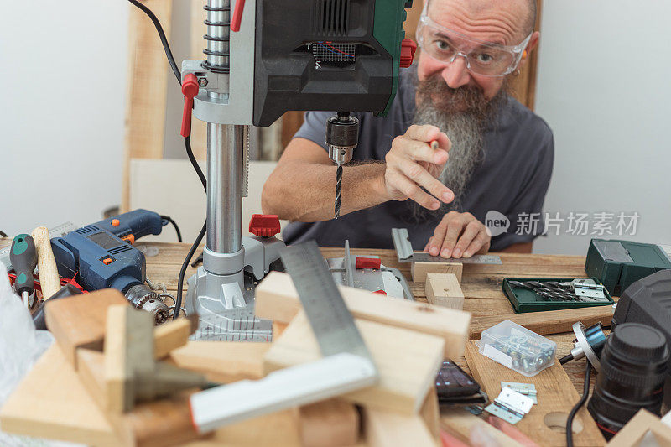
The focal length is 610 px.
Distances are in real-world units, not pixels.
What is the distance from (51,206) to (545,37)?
2.22 m

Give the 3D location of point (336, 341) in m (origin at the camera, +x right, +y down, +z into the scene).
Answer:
(0.00, 0.12, 0.61)

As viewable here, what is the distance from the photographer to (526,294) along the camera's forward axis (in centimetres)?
120

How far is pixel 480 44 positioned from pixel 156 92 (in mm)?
1286

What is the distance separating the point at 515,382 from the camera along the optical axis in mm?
917

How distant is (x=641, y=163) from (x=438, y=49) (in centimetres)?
150

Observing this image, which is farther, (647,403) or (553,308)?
(553,308)

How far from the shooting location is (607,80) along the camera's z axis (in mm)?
2629

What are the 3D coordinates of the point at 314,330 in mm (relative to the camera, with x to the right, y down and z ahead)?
(-21, 111, 627)

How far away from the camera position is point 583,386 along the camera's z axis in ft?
3.10

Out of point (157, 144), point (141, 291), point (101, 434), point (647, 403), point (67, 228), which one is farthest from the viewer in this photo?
point (157, 144)

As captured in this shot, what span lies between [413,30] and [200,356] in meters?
1.98

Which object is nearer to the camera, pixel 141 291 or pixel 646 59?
pixel 141 291

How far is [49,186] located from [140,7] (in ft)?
5.93

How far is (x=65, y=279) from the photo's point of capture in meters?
1.10

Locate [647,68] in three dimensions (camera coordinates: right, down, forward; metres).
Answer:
(1.32, -0.66, 2.58)

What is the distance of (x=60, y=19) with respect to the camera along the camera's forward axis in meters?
2.35

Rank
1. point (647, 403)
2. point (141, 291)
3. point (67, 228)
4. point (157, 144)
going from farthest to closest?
1. point (157, 144)
2. point (67, 228)
3. point (141, 291)
4. point (647, 403)

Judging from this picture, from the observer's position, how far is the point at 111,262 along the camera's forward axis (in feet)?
3.49

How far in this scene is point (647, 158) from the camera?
8.89 ft

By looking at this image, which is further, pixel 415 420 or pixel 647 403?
pixel 647 403

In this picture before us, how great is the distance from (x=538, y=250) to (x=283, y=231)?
1.51 m

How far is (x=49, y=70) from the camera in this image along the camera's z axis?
7.88 feet
